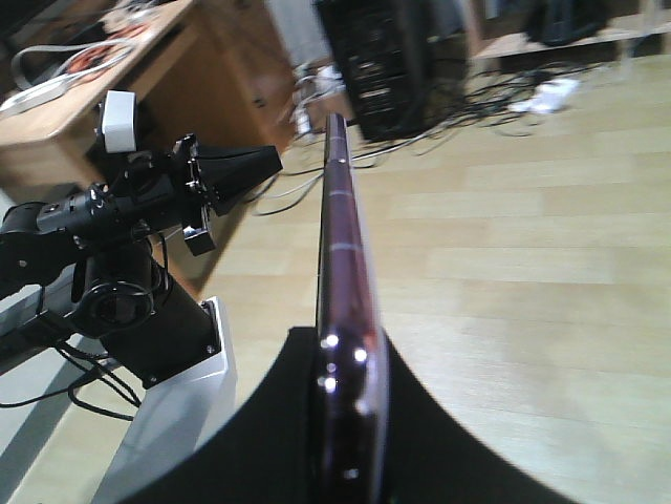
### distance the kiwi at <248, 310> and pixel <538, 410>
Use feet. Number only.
Not found

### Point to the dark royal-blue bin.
Not visible

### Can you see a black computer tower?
Yes

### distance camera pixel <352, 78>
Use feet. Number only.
6.2

